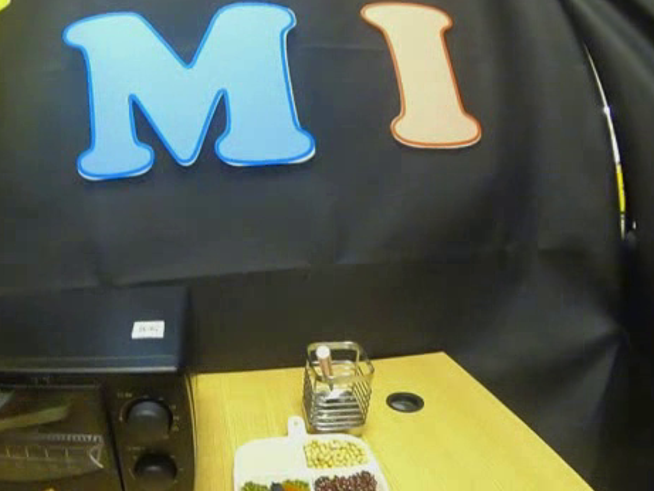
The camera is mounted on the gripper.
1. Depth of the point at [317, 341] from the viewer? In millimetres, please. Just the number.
717
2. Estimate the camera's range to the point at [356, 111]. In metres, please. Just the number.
0.679
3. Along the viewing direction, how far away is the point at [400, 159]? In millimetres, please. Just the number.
710
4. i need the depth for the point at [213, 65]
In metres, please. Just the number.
0.597
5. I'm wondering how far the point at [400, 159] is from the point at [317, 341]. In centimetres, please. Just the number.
35.1
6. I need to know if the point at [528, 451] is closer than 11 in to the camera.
No
